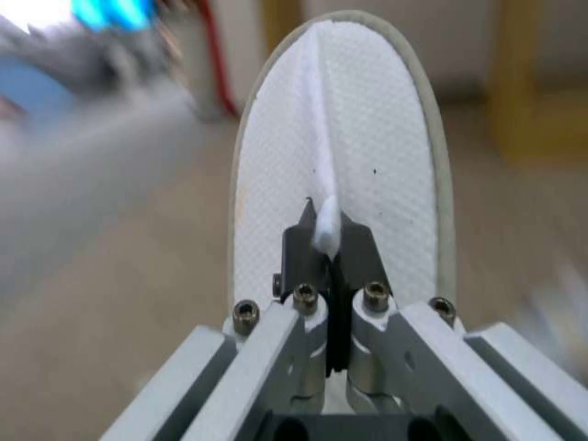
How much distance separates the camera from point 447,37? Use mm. 1197 millimeters
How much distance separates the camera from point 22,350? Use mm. 609 millimeters
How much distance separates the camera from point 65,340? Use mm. 608 millimeters
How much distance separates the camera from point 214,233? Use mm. 813 millimeters
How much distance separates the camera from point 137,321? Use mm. 607 millimeters
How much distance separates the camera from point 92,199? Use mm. 1217 millimeters
